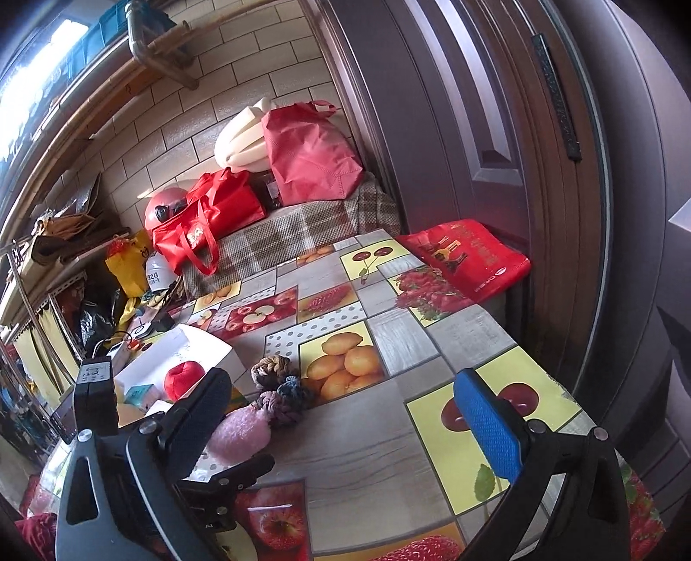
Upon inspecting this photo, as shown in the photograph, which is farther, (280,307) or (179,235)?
(179,235)

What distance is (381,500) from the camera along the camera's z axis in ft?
0.49

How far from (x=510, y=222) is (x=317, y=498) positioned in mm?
618

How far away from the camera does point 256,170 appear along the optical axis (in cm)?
81.5

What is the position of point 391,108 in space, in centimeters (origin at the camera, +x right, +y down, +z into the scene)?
(13.7, -51.8, 60.8)

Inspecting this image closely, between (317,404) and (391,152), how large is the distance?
672 mm

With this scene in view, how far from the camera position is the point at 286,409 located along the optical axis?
0.776ft

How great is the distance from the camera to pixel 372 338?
0.32 metres

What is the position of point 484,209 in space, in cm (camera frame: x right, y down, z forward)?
(36.9, -21.8, 60.0)

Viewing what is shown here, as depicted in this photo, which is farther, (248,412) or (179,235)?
(179,235)

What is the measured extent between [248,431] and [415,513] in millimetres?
157

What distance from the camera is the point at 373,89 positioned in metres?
0.58

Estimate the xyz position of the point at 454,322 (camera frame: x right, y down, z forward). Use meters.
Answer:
(0.127, 0.033, 0.282)

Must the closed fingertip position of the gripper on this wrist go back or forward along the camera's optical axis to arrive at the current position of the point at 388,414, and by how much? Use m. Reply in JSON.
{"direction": "forward", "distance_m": 0.090}

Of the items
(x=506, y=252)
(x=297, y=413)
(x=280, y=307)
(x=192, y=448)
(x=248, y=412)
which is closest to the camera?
(x=192, y=448)

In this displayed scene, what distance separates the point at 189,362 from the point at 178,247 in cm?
57.4

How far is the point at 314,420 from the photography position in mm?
241

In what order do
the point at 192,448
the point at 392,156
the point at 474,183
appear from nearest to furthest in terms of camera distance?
the point at 192,448, the point at 474,183, the point at 392,156

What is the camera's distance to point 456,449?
164mm

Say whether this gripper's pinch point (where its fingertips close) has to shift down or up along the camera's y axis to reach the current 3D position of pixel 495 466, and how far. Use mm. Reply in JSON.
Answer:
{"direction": "down", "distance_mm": 20}

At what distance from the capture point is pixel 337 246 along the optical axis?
64.3 cm

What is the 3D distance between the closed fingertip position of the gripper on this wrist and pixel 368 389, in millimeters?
141

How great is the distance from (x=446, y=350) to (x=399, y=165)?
0.60m

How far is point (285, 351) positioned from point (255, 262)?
50.5 cm

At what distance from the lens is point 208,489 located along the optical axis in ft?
0.40

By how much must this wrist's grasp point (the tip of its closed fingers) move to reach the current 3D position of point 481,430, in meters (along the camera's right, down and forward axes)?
(0.049, 0.013, -0.052)
